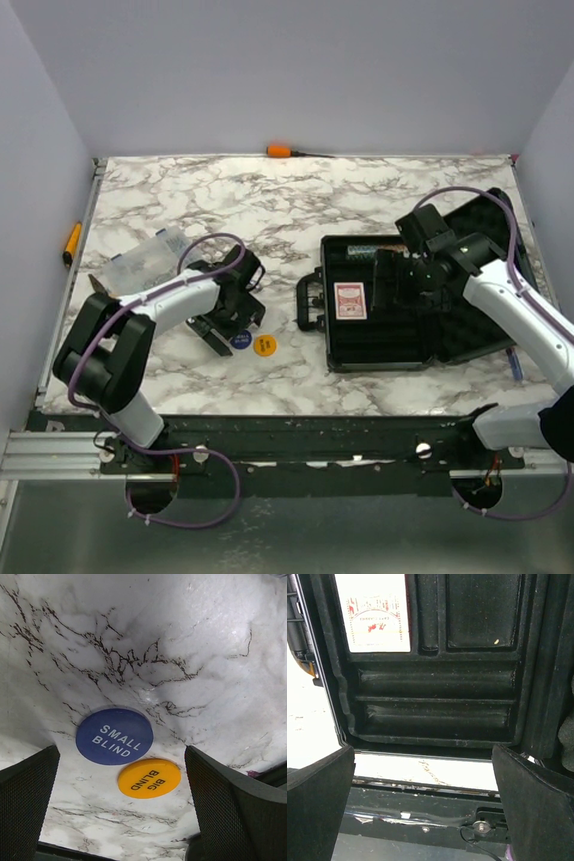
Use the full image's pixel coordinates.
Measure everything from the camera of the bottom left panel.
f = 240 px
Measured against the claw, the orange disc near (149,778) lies right.
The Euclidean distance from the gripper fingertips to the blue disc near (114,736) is 0.5 in.
